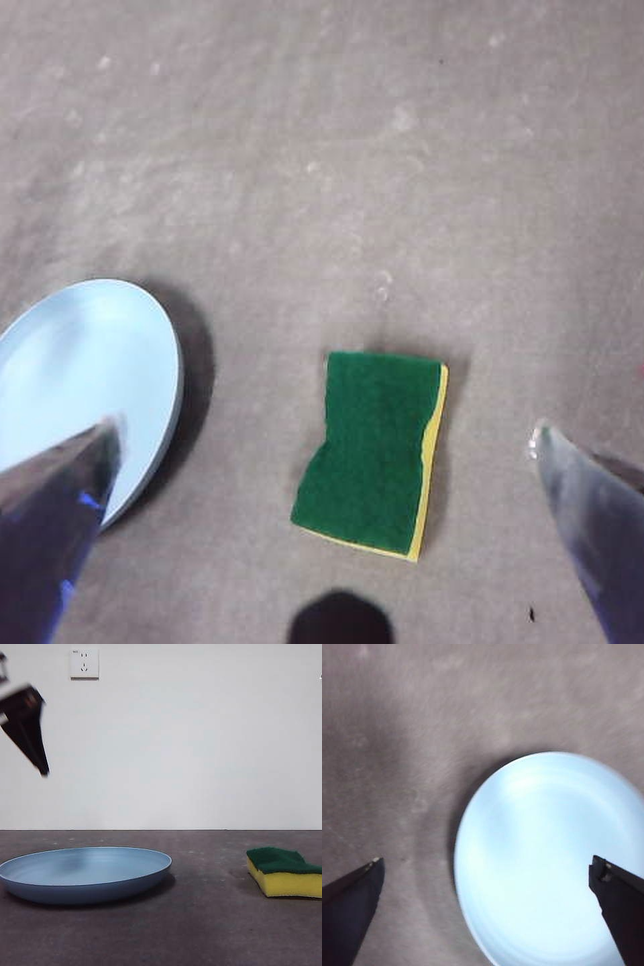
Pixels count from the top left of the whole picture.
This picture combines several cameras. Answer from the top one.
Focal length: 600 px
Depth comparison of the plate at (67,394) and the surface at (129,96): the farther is the surface at (129,96).
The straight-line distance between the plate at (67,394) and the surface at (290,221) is 21 centimetres.
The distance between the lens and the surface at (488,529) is 31 centimetres.
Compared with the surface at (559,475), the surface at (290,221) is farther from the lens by 33 centimetres.
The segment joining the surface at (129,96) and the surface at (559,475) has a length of 59 centimetres.
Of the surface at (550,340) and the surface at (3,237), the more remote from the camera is the surface at (3,237).
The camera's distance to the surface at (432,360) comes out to 36 centimetres.
